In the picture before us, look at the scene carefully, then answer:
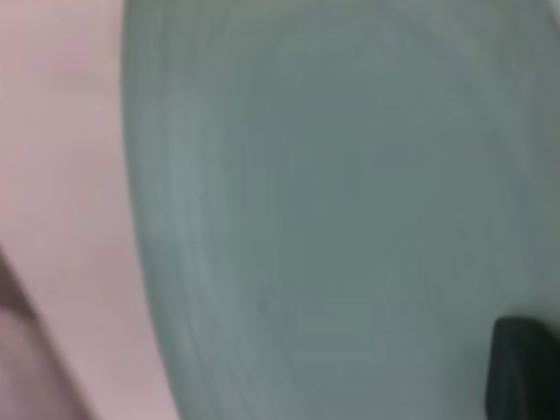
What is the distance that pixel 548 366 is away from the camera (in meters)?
0.10

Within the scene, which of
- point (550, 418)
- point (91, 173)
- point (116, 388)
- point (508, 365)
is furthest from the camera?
point (91, 173)

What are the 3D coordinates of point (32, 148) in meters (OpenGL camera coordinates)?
(-0.156, 0.039, -0.428)

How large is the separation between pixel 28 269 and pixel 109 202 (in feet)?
0.20

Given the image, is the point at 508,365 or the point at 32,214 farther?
the point at 32,214

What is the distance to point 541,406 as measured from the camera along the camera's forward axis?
9.3cm

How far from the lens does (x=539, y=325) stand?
0.388ft

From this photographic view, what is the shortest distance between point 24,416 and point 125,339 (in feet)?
0.23

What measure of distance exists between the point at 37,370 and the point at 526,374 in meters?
0.34

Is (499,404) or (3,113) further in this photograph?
(3,113)

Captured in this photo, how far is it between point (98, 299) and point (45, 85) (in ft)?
0.49

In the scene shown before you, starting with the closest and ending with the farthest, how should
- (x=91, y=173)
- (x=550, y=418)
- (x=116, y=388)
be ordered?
1. (x=550, y=418)
2. (x=116, y=388)
3. (x=91, y=173)

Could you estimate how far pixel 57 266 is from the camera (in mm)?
398

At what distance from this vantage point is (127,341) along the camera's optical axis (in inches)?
14.69

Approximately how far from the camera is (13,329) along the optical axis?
1.289 feet

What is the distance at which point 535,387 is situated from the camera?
9.8cm

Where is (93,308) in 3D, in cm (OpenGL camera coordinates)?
(-10.6, -5.6, -38.4)

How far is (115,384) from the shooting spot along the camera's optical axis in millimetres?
368

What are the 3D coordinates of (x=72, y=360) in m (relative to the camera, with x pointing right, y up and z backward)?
(-0.115, -0.084, -0.378)

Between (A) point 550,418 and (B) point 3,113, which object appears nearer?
(A) point 550,418

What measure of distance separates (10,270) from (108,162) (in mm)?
86

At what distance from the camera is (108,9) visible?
442 mm

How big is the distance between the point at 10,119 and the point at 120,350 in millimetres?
175
